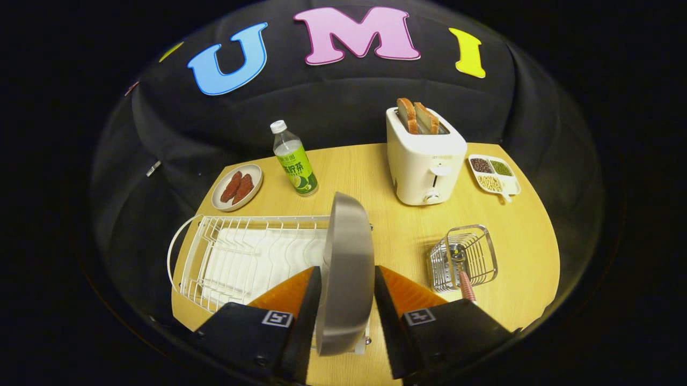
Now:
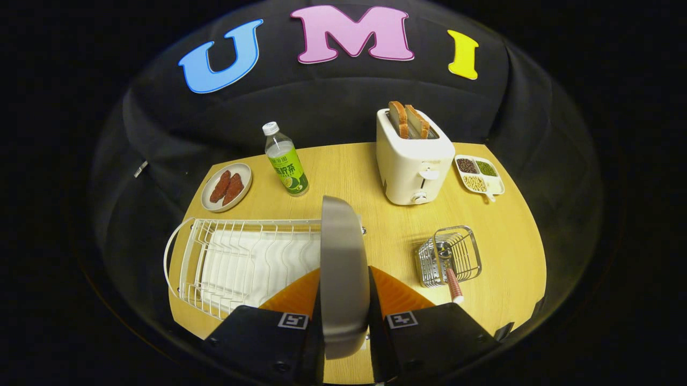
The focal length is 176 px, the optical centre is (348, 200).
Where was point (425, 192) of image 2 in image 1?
[437, 191]
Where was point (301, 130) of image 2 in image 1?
[311, 131]
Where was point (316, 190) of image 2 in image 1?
[325, 191]
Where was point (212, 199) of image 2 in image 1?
[223, 199]
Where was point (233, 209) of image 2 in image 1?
[242, 208]
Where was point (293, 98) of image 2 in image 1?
[303, 100]
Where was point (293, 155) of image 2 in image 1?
[301, 154]
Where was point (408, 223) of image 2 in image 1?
[420, 225]
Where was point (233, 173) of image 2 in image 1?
[244, 174]
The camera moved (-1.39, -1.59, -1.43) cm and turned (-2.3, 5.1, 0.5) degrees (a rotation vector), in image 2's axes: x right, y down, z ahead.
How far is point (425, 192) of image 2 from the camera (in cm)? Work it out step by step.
Same point in image 1: (437, 191)
Lens distortion: too large to triangulate
Depth by eye ≈ 34.0 cm
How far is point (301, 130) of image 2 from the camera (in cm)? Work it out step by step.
Same point in image 1: (311, 131)
Lens distortion: too large to triangulate
Depth by eye ≈ 54.3 cm
